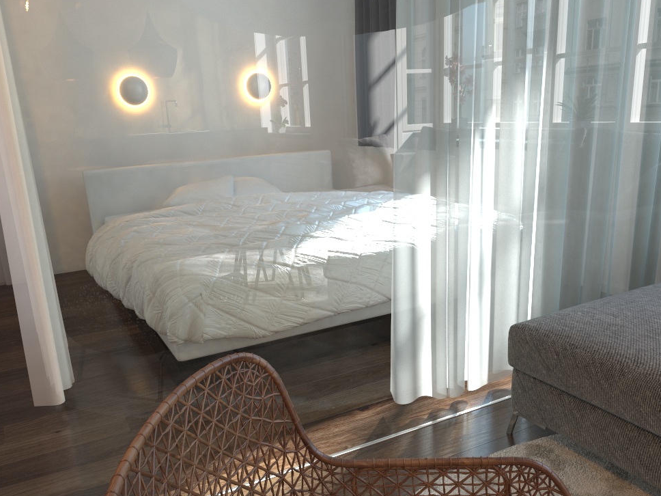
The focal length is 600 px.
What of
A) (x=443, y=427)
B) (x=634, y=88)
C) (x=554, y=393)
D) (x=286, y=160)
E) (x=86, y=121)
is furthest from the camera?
(x=634, y=88)

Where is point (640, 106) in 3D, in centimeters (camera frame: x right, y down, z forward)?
(115, -53, 230)

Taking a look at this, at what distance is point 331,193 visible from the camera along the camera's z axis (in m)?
1.76

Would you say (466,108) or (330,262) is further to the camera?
(466,108)

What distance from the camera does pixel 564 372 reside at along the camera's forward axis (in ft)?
5.66

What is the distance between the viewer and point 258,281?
1.70 metres

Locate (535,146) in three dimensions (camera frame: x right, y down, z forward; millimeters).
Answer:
(700, -344, 2093)

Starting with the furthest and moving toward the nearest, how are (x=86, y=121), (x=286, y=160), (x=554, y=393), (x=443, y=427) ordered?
(x=443, y=427) > (x=554, y=393) > (x=286, y=160) > (x=86, y=121)

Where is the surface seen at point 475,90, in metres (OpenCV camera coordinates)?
(0.45, -0.49, 1.93)

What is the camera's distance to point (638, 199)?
240cm

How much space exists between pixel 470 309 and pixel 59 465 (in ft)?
4.88

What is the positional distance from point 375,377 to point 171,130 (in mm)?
995

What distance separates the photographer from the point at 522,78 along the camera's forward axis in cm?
201

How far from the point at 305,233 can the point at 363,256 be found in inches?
8.4

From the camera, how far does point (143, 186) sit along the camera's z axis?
4.97 feet

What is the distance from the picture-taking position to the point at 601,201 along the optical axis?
7.54 feet

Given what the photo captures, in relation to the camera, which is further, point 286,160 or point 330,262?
point 330,262

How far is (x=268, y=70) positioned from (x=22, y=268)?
3.99ft

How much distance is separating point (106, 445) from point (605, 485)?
4.62ft

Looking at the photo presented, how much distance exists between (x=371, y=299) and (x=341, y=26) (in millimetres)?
794

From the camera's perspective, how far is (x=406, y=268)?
193 cm

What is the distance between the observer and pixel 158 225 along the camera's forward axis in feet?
5.07

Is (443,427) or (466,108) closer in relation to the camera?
(466,108)
